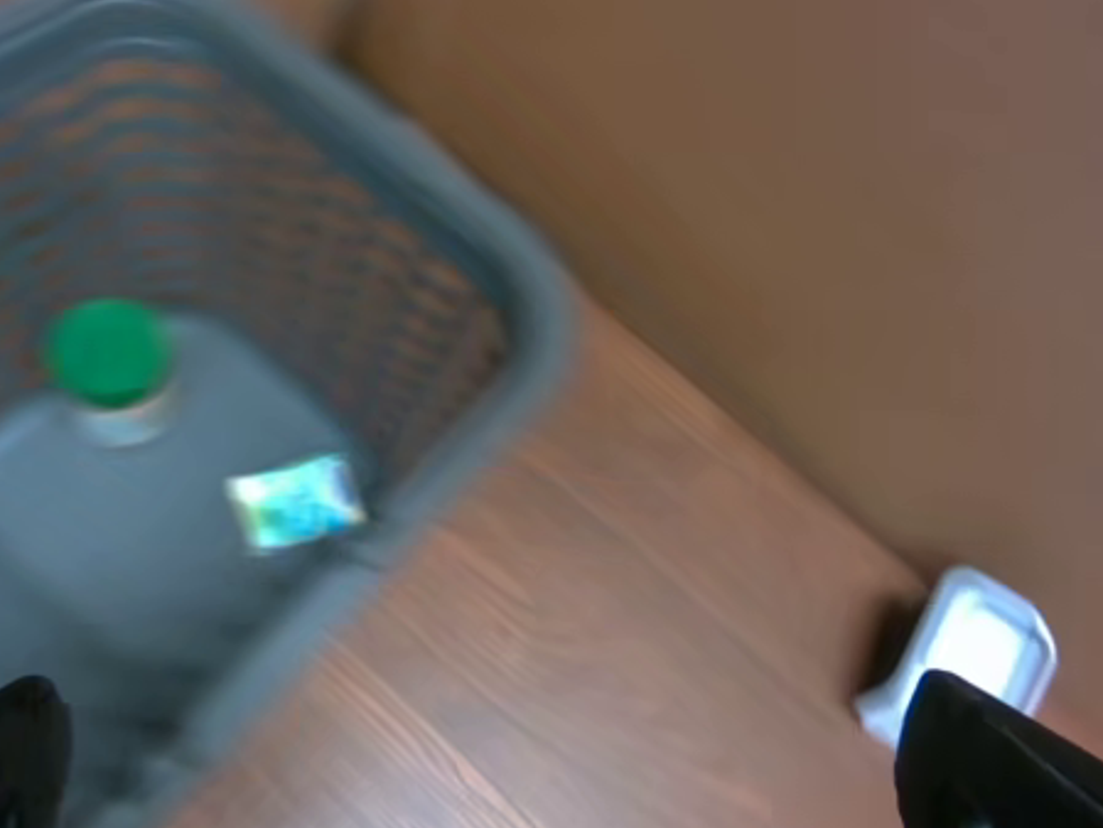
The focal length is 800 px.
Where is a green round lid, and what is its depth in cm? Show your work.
Location: (109, 347)
Opposite edges: (45, 352), (170, 352)
Span in pixels = 170 - 45 = 125 px
True span ≈ 7.0 cm
Distance = focal length × true span / span in pixels = 800 × 7.0 / 125 = 44.8 cm
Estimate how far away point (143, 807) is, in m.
0.251
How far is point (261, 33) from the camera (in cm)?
36.6
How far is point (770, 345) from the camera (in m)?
0.643
